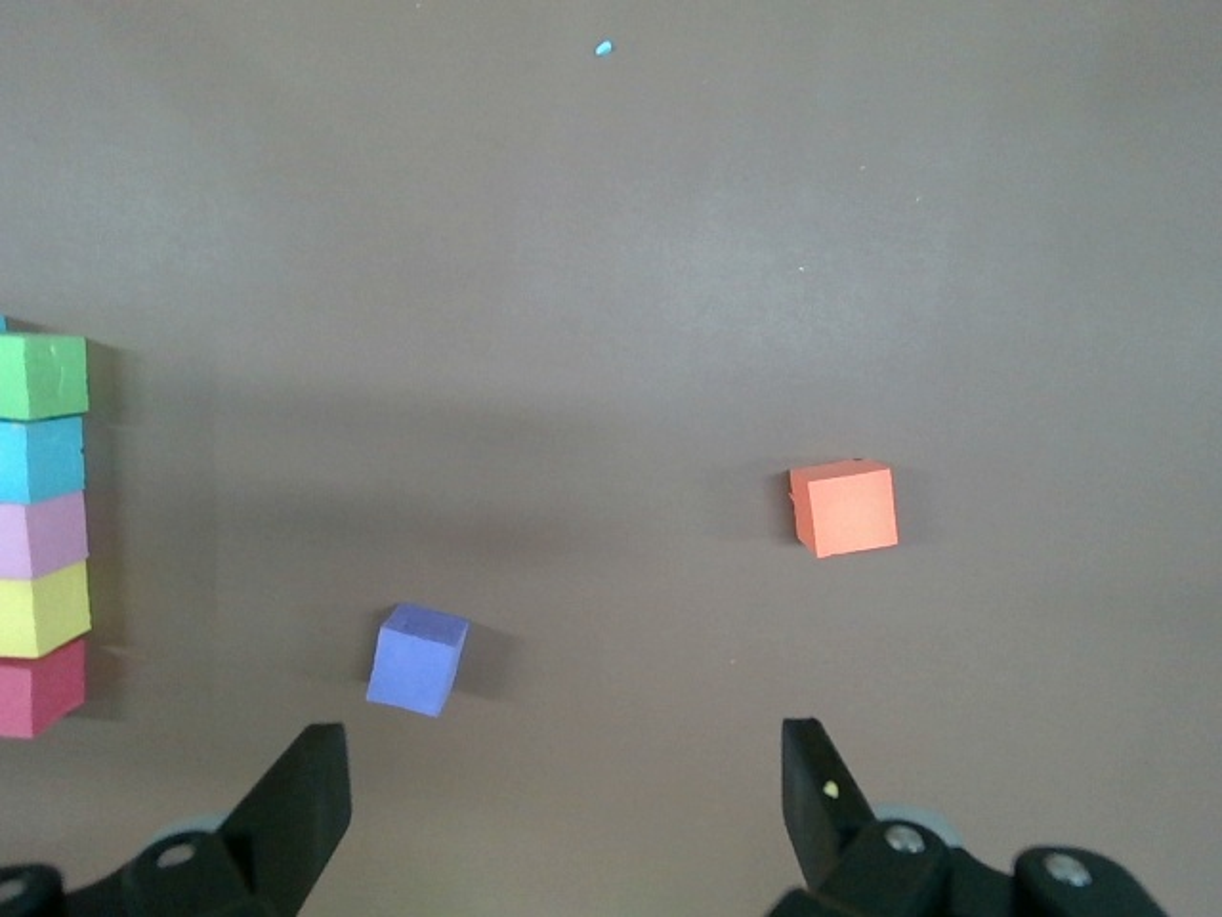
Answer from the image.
Question: Set the gripper width for the loose orange cube at pixel [846, 511]: how wide is it? Use a full sentence.
Answer: Side to side, the width of the loose orange cube at pixel [846, 511] is about 3.0 in.

Question: Looking at the purple cube at pixel [419, 660], how wide is it? Use a full sentence.
Answer: To grasp the purple cube at pixel [419, 660], the gripper must open about 2.5 in.

